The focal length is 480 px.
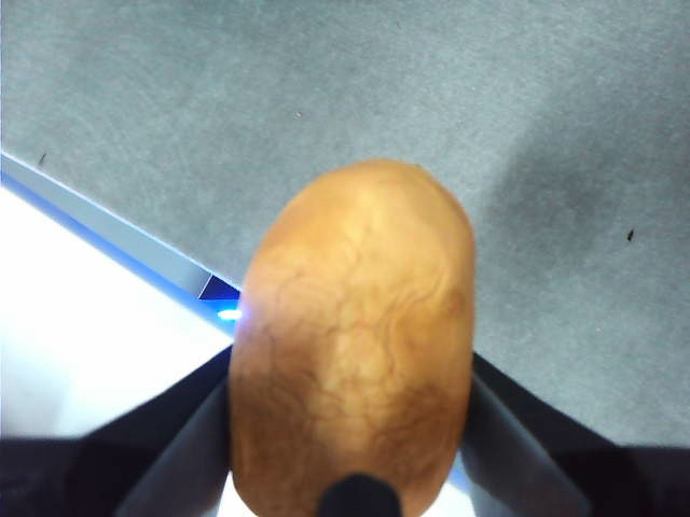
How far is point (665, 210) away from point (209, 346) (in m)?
0.266

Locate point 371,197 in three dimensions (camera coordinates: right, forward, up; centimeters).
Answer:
(0.3, 9.4, 1.2)

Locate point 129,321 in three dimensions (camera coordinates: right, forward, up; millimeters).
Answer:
(-144, 315, -42)

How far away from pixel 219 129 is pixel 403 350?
24.4 cm

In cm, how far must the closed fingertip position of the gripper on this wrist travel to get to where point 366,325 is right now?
5.1

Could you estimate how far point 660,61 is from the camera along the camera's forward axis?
0.246 m

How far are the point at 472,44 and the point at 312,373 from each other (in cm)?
23.5

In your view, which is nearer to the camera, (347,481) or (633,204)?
(347,481)

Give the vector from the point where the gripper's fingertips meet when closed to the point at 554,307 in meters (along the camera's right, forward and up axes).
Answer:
(0.107, 0.125, -0.001)

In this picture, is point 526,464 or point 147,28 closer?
point 526,464

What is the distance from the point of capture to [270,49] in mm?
286

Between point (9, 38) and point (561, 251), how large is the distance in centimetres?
37.3

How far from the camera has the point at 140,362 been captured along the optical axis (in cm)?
31.4

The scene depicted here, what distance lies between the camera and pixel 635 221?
0.250 meters

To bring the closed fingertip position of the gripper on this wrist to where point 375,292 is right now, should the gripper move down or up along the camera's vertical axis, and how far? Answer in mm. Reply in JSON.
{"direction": "up", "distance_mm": 20}

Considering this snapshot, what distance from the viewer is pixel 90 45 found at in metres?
0.309

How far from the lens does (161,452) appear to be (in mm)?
78

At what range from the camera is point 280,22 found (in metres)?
0.284

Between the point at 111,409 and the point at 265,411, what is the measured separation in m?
0.280

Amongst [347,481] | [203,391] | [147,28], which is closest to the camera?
[347,481]

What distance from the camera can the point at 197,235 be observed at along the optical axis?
0.974 ft

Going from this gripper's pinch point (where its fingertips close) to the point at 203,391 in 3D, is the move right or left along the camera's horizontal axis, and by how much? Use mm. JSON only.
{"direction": "left", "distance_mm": 30}

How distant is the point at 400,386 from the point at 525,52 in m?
0.233

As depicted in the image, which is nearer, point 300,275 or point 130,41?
point 300,275

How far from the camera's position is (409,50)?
0.887 feet

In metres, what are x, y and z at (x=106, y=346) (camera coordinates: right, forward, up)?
(-0.161, 0.318, -0.058)

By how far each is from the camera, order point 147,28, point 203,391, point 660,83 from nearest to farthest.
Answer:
point 203,391, point 660,83, point 147,28
